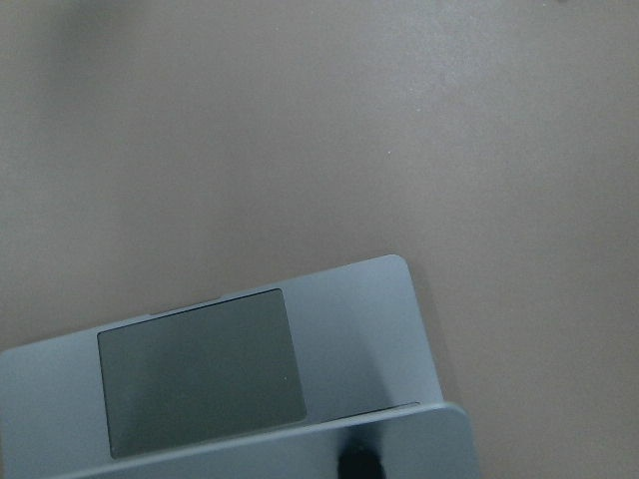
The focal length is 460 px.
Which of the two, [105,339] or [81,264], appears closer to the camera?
[105,339]

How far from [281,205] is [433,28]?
17.0 cm

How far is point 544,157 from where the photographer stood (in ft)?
0.999

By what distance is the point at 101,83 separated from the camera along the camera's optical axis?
1.229 feet

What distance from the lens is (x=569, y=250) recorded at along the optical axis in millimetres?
291

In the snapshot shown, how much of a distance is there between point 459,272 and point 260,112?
185 mm

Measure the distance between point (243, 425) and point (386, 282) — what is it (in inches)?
5.12

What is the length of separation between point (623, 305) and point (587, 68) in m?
0.159

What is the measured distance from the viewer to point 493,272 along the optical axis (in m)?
0.296

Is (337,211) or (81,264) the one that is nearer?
(337,211)

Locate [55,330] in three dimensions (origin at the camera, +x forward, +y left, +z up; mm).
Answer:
(340, 196, -69)

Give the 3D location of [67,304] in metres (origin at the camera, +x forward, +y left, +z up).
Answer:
(0.343, 0.188, -0.050)

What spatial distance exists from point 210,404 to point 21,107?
29.3cm

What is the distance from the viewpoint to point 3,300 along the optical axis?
13.87 inches

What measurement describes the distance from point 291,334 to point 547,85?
241 millimetres

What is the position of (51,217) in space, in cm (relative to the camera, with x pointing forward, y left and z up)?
(35.9, 21.0, 1.6)

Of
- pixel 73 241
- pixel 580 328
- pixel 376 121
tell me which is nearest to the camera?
pixel 580 328

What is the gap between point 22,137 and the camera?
0.378 m

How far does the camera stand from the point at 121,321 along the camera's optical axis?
0.324 meters

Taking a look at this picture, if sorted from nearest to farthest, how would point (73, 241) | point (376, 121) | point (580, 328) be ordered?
point (580, 328) → point (376, 121) → point (73, 241)

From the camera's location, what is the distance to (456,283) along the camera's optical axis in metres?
0.299

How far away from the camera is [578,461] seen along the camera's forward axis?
0.886 feet

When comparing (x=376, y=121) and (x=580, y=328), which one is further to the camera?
(x=376, y=121)
